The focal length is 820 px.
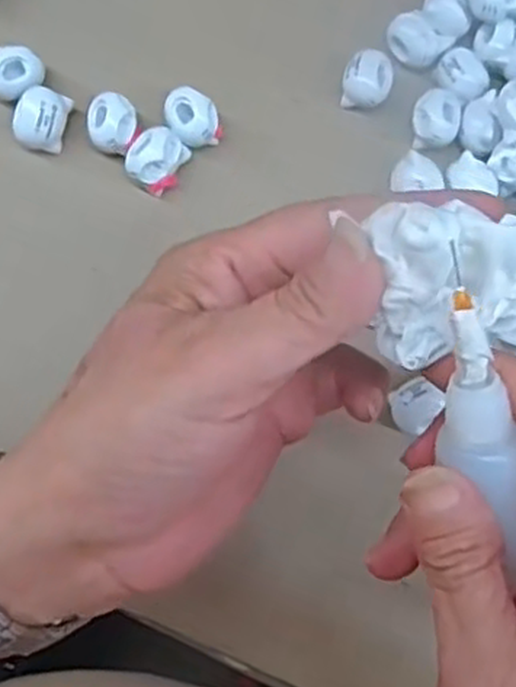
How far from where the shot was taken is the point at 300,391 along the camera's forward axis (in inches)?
10.25

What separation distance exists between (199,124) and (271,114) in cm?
4.1

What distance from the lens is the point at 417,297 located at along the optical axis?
206mm

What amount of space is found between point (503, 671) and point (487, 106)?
9.73 inches

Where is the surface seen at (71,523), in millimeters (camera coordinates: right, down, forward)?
(-46, 44, 210)

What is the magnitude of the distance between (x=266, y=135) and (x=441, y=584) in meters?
0.227

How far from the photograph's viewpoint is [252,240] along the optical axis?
0.226 meters

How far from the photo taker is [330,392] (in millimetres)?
269

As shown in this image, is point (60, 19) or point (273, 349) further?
point (60, 19)

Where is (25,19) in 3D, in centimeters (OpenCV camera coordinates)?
(-11.0, -15.4, 38.4)

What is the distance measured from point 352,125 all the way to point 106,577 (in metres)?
0.233

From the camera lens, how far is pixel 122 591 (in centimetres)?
23.3

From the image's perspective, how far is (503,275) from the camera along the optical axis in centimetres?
20.8

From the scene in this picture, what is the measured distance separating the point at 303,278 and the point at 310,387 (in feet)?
0.197

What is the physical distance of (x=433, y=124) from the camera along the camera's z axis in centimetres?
35.2

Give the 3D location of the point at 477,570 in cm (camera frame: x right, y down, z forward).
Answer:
(5.3, 5.4, 20.2)

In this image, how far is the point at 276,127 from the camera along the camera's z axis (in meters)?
0.369

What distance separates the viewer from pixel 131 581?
231 mm

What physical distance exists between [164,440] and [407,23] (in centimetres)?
25.1
